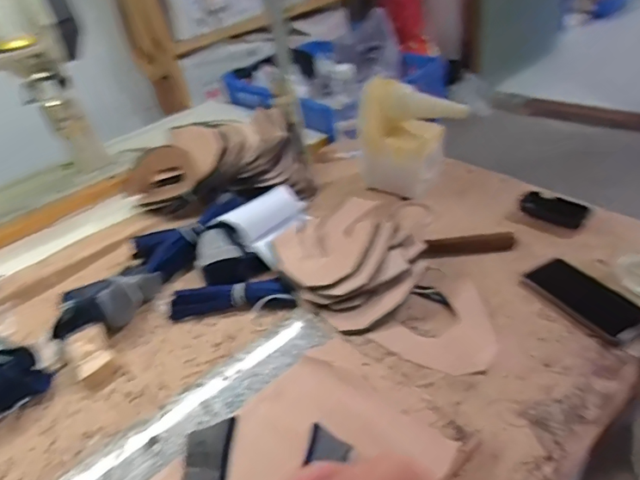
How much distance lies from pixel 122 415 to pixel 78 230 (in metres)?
0.484

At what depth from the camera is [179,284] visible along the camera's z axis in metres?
0.792

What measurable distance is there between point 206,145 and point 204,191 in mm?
88

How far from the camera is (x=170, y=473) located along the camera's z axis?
50.5 centimetres

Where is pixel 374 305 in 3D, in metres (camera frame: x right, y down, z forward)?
(0.077, 0.093, 0.678)

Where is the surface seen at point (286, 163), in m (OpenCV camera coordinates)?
(-0.067, -0.153, 0.966)

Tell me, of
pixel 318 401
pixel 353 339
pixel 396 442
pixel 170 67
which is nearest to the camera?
pixel 396 442

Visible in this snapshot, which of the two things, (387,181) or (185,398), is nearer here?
(185,398)

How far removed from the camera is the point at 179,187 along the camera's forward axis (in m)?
0.950

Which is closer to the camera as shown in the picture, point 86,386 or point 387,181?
point 86,386

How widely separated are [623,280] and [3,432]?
2.777ft

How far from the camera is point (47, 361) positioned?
68.0cm

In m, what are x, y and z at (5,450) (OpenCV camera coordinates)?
(-0.383, 0.256, 0.585)

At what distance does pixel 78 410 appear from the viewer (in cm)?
62.0

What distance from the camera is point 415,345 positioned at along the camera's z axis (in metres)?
0.630

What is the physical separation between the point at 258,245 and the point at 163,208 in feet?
0.926

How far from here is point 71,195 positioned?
1.066m

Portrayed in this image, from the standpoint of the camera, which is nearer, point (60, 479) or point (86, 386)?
point (60, 479)

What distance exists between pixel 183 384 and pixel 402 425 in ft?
0.933

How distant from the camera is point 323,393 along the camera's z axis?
0.558 m

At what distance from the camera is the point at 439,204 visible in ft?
2.903

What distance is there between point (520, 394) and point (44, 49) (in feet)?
3.447

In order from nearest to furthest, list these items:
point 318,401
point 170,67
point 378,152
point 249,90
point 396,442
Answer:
1. point 396,442
2. point 318,401
3. point 378,152
4. point 249,90
5. point 170,67
